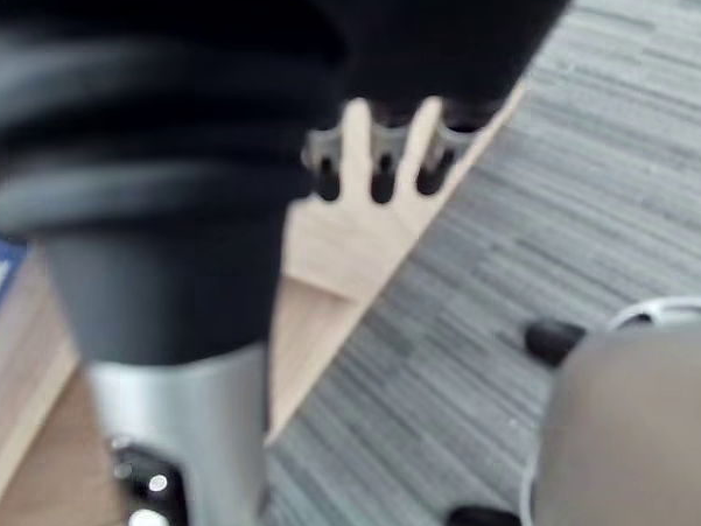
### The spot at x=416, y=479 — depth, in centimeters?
From the viewpoint of this photo, the spot at x=416, y=479 is 57.9 cm away.

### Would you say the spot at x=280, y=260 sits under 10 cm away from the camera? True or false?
true

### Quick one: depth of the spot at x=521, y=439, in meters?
The depth of the spot at x=521, y=439 is 0.538 m.

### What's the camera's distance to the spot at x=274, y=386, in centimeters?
The spot at x=274, y=386 appears at a camera distance of 64.8 cm.

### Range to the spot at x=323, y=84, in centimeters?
The spot at x=323, y=84 lies at roughly 5.6 cm from the camera.

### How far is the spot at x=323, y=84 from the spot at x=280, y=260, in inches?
distance from the spot at x=323, y=84 to the spot at x=280, y=260 is roughly 1.2 in

